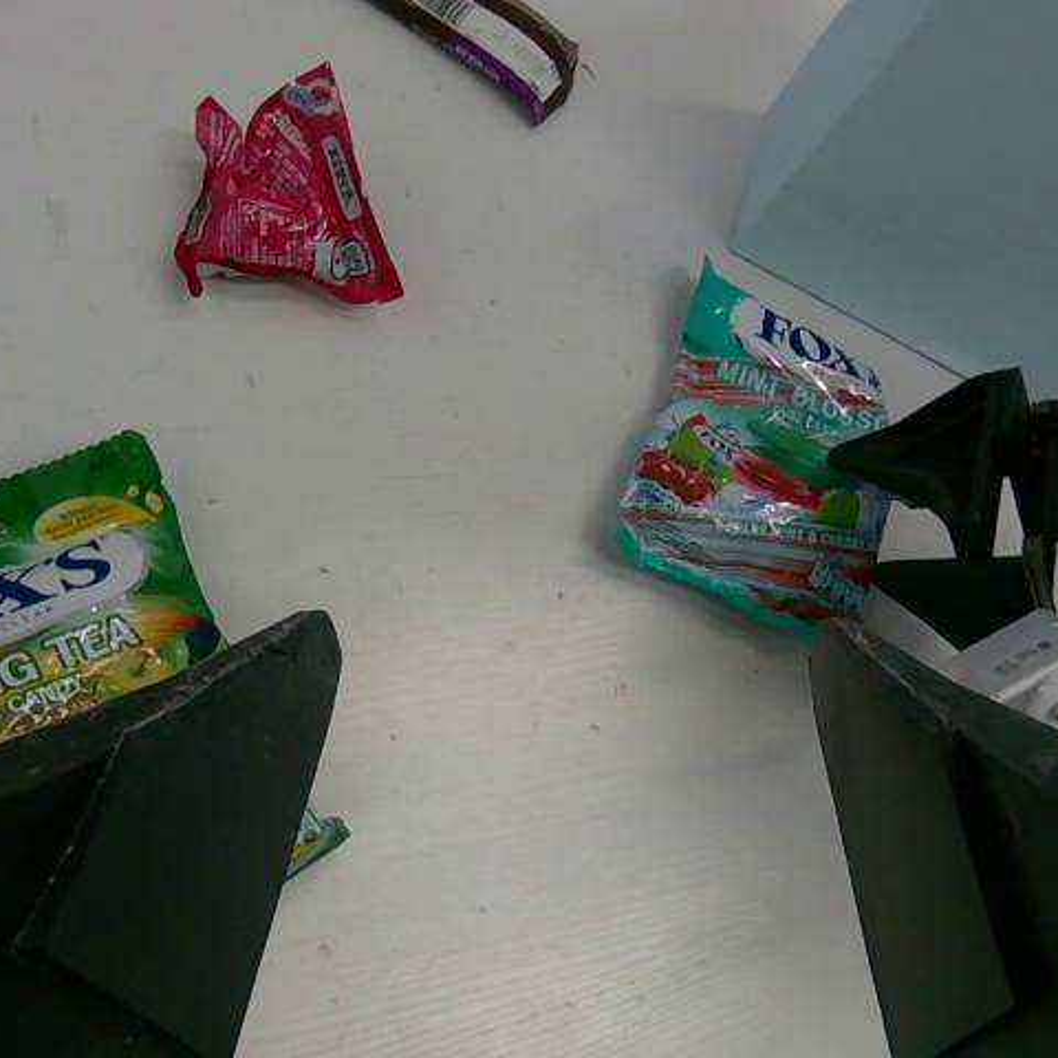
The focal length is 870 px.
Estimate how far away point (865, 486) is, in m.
0.388
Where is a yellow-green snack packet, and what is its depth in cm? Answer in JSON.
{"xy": [56, 594], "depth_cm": 26.4}
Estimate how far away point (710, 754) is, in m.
0.363
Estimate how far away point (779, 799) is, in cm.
36.9
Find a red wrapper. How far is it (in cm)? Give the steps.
Position in the image: (281, 208)
Endpoints: (184, 232), (360, 181)
Size in pixels = √((360 − 184)² + (232 − 181)²) = 183 px
Real size ≈ 6.8 cm
Distance = focal length × real size / size in pixels = 870 × 6.8 / 183 = 32.3 cm
